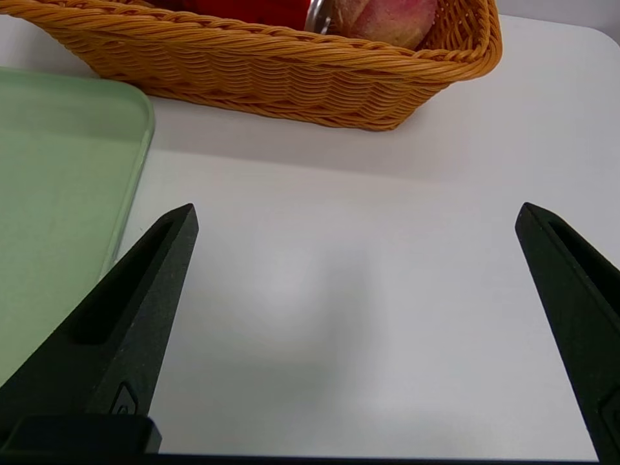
Based on this photo, what's the distance between the spot at pixel 611,277 and the spot at pixel 84,286? Report lengths in meters. Number only.
0.240

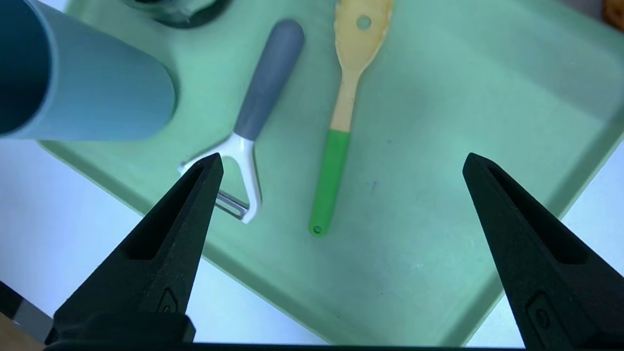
Based on this photo, what's the distance between the spot at pixel 528,22 and the spot at pixel 337,226? Report lengths in meters. Number only.
0.191

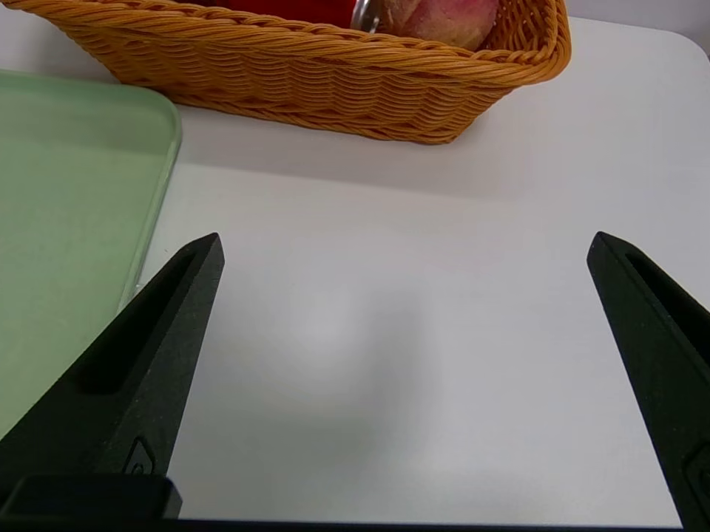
Based on this photo, what's the distance between the spot at pixel 143,94 and the spot at pixel 432,500? Report lengths in meters. Number only.
0.285

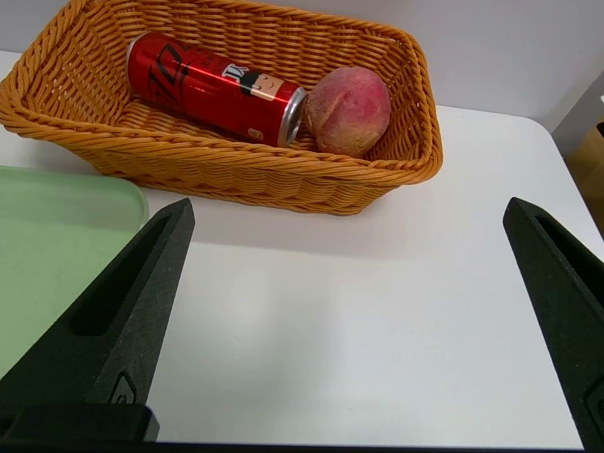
Based on this photo, what's the distance between the spot at pixel 82,242 and the spot at pixel 363,38? Report lengths in meters. Number only.
0.300

